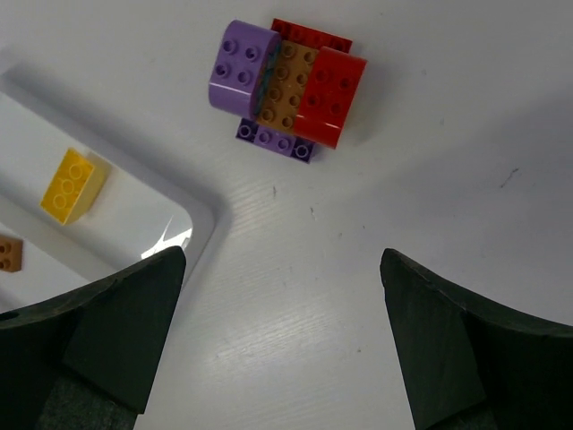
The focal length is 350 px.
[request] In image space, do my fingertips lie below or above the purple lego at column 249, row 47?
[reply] In the image, the fingertips are below the purple lego at column 249, row 47.
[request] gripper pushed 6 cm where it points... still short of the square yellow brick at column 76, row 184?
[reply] Yep
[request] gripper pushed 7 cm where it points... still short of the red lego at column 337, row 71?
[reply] Yep
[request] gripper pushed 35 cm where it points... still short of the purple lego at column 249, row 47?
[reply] Nope
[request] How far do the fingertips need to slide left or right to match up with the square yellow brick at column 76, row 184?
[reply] Estimate: 7.2 in left.
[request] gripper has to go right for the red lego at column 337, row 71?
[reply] Yep
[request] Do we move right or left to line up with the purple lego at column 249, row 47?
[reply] Left, judging by the image.
